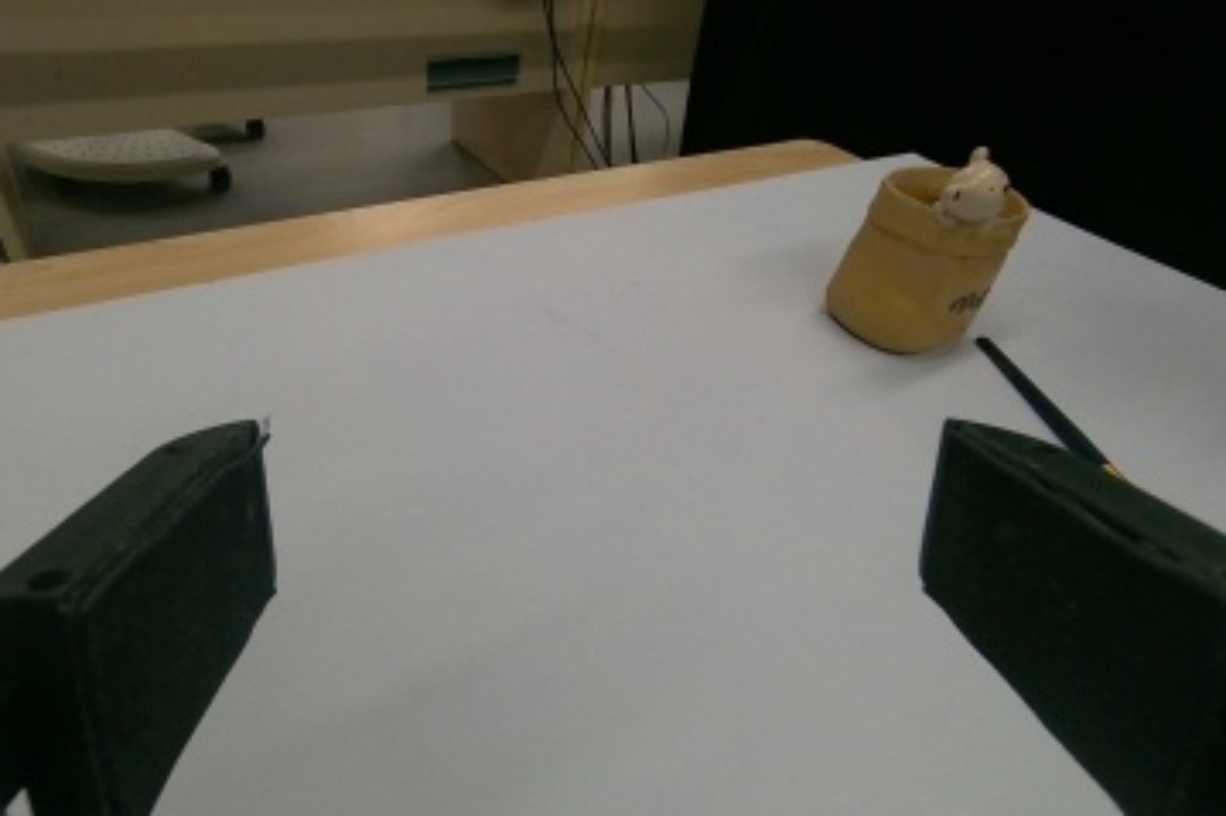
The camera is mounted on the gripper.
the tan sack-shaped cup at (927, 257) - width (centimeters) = 7.1
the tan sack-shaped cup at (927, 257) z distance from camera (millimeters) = 364
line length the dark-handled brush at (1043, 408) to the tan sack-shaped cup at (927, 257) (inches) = 3.7
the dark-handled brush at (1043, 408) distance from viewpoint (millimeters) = 366
